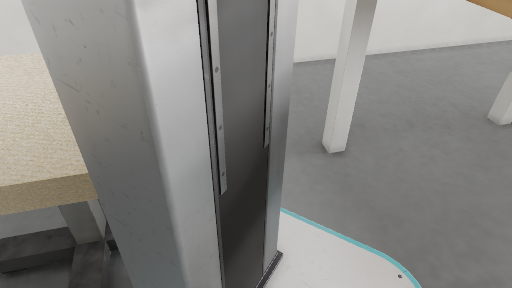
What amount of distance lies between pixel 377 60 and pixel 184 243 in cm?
201.3

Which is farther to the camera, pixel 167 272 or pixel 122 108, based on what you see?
pixel 167 272

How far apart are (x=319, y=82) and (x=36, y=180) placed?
1.543m

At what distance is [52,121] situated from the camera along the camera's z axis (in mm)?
649

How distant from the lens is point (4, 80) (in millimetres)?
774

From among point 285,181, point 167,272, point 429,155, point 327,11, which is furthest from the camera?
point 327,11

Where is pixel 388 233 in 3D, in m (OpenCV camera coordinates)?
(0.416, 0.281, 1.075)

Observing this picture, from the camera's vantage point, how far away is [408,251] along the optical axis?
102.4 cm

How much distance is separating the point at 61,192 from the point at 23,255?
529 mm

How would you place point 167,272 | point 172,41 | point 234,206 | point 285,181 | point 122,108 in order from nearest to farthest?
1. point 172,41
2. point 122,108
3. point 167,272
4. point 234,206
5. point 285,181

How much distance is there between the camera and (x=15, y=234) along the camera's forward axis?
105.8 centimetres

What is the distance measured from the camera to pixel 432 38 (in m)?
2.192

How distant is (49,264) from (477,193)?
140.7cm

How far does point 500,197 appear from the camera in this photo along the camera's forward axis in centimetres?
120.1

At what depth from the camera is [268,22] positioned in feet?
1.120

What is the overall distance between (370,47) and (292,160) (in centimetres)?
116.1

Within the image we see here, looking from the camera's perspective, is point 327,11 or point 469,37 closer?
point 327,11

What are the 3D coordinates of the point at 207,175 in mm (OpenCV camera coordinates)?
(-48, 31, 340)

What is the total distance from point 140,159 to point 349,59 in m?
0.987

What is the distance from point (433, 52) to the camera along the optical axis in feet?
7.173

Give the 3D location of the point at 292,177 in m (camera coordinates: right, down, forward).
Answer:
(0.135, 0.124, 1.270)

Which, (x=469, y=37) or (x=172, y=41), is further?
(x=469, y=37)

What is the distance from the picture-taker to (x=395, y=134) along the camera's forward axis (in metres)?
1.488
